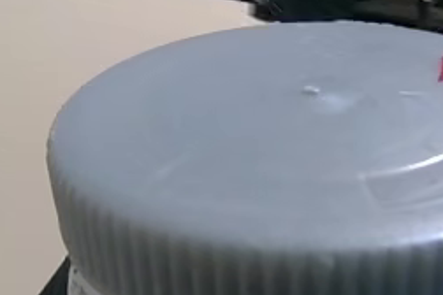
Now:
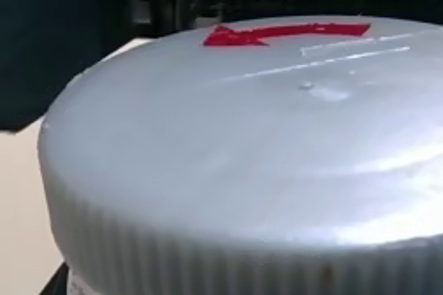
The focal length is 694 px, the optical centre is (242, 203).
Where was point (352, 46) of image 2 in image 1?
moved
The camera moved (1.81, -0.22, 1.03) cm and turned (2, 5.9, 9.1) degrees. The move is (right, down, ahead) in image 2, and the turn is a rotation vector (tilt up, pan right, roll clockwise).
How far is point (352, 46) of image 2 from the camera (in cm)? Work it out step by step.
Same point in image 1: it moved, so can't triangulate
Estimated depth ≈ 9.1 cm
